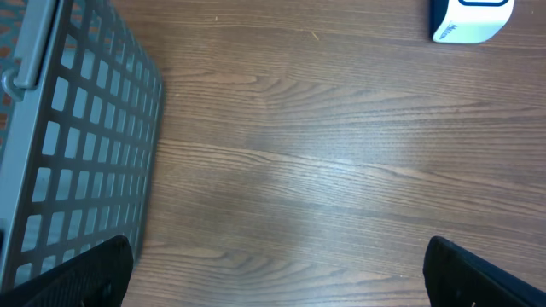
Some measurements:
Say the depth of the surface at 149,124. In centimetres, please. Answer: 40.4cm
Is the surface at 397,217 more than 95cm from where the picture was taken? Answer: no
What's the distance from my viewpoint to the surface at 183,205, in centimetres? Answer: 43.8cm
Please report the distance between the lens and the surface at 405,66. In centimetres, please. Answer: 45.0cm
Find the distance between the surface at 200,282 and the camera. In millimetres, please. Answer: 423mm
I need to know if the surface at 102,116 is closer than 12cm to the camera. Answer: no
